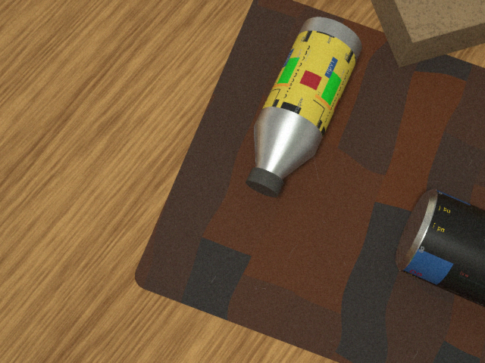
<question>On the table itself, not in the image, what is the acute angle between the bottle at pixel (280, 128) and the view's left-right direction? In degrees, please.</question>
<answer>65</answer>
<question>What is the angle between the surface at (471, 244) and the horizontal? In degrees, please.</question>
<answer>7</answer>
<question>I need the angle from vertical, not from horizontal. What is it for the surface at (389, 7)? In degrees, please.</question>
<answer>0</answer>
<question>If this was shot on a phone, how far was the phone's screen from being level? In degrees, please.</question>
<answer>16</answer>
